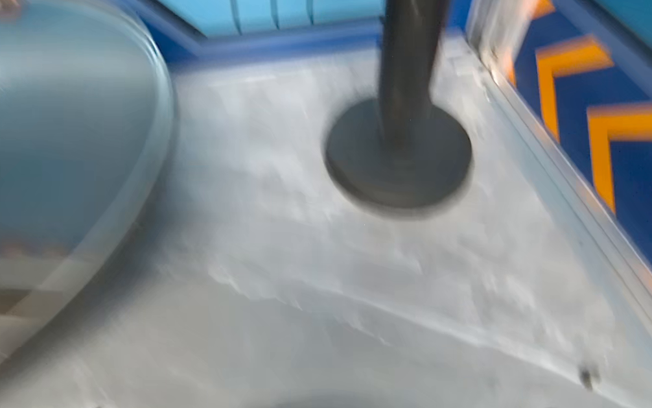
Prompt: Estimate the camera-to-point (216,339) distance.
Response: 260 millimetres

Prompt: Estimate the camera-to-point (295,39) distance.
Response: 437 millimetres

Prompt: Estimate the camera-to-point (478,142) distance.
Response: 360 millimetres

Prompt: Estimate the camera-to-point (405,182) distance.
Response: 314 millimetres

